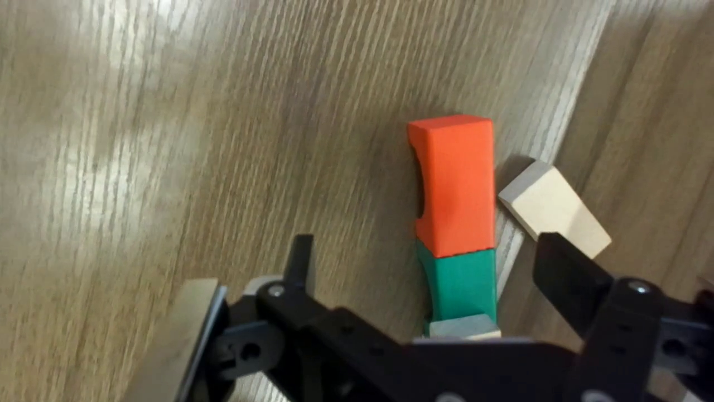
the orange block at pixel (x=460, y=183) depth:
18.1 cm
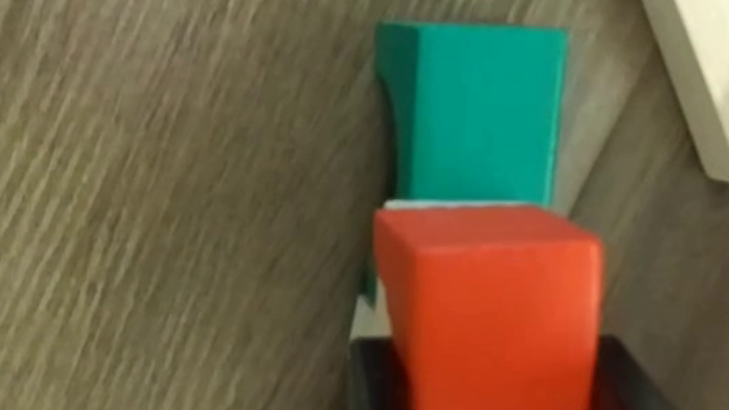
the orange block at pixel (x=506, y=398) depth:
15.6 cm
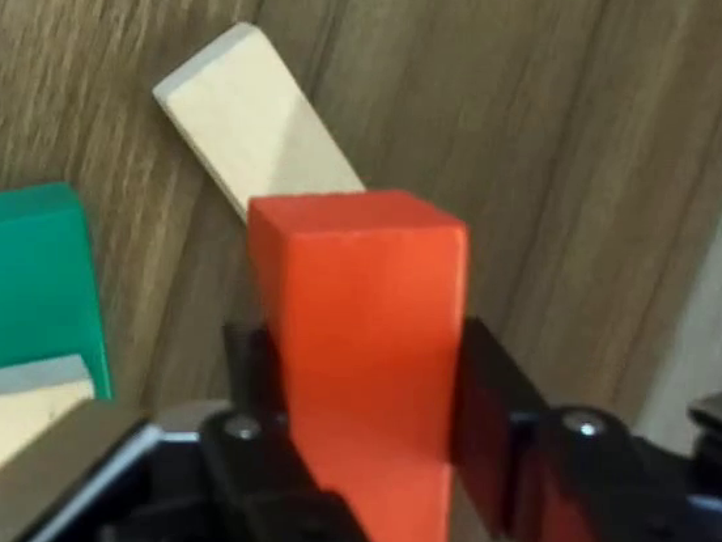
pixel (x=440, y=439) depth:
16.5 cm
